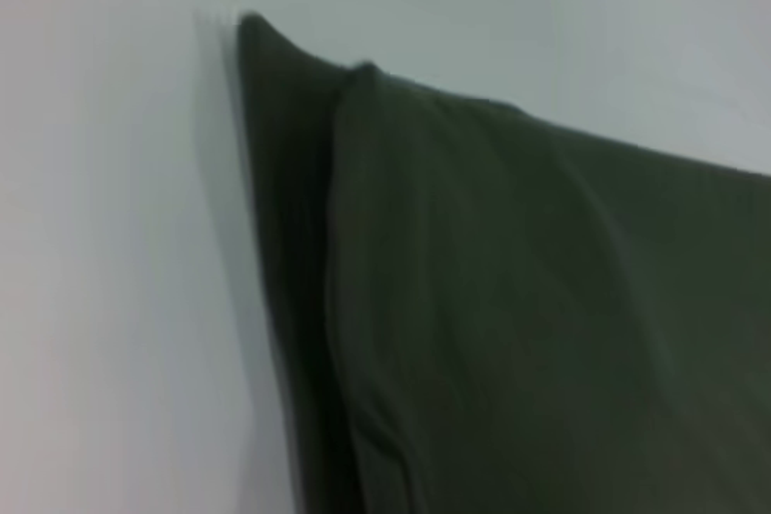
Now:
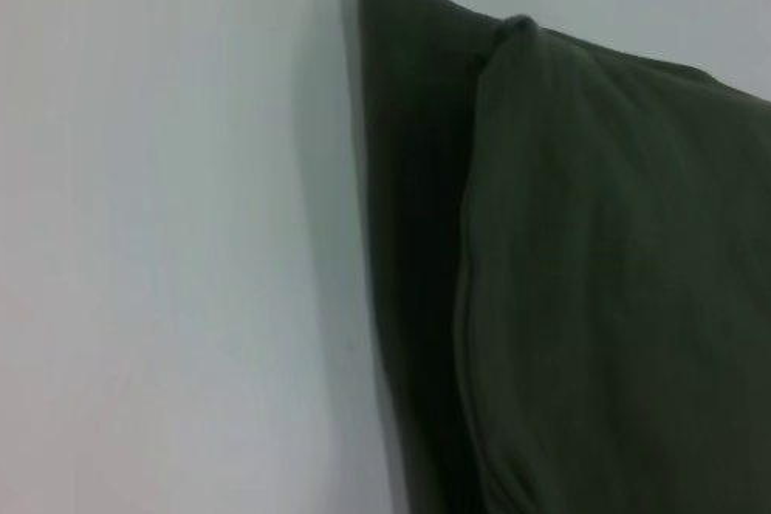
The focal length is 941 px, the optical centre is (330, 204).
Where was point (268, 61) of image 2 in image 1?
[165, 100]
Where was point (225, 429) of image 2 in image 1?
[154, 383]
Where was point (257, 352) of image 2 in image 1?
[175, 325]
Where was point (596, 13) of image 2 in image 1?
[425, 61]
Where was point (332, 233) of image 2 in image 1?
[227, 233]
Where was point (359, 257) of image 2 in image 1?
[250, 252]
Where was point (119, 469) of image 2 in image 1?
[73, 414]
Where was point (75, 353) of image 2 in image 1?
[30, 327]
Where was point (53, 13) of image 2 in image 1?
out of view
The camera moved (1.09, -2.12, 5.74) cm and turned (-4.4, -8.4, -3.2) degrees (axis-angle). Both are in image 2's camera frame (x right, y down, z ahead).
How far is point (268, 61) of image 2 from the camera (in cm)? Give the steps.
Match in image 1: (165, 100)
Lens distortion: small
Without the rotation = (165, 100) rotated by (4.4, 8.4, 3.2) degrees = (312, 23)
Shift in x = 312 - 268 = 44 px
Pixels from centre = 312 - 330 = -18 px
Depth = (focal length * move right - pixels from centre * move ahead) / shift = (941 * 1.09 - (-18) * 5.74) / 44 = (1025.69 - (-103.32)) / 44 = 1129.01 / 44 = 25.7 cm
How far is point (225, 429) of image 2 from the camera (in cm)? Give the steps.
Match in image 1: (154, 383)
Lens distortion: small
Without the rotation = (154, 383) rotated by (4.4, 8.4, 3.2) degrees = (288, 301)
Shift in y = 301 - 429 = -128 px
Pixels from centre = 301 - 204 = 97 px
Depth = (focal length * move down - pixels from centre * move ahead) / shift = (941 * (-2.12) - 97 * 5.74) / (-128) = (-1994.92 - 556.78) / (-128) = -2551.7 / (-128) = 19.9 cm
